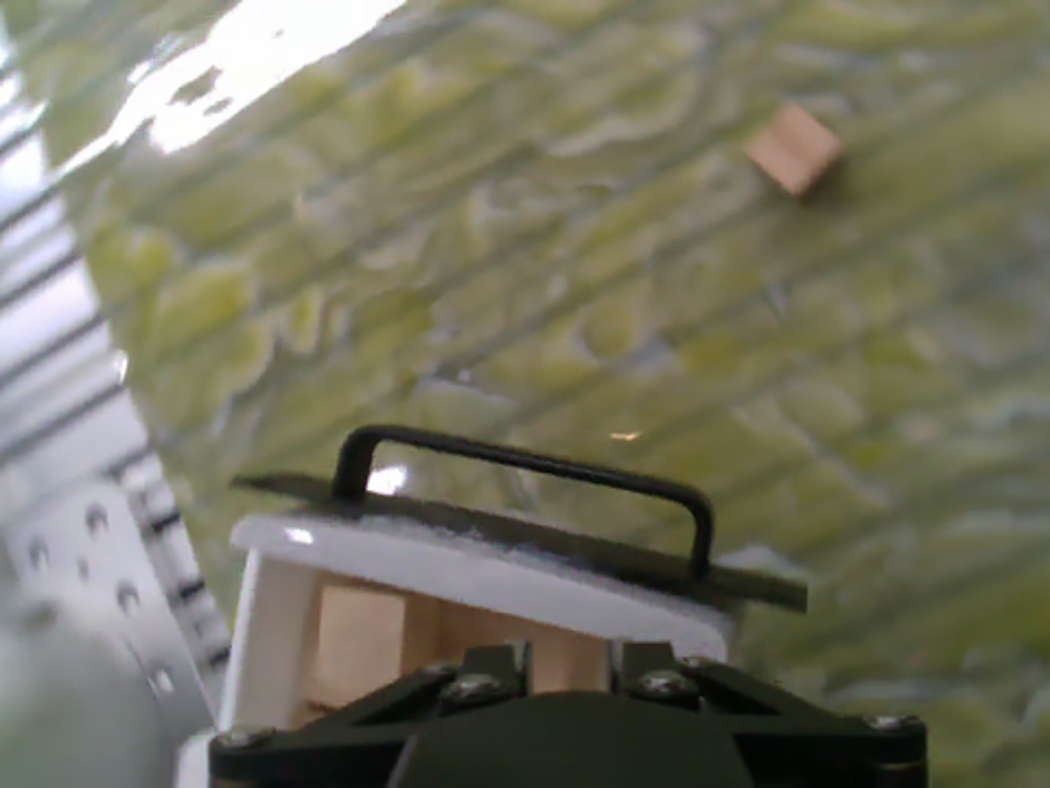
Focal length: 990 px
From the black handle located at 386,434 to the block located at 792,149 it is 8.7in.
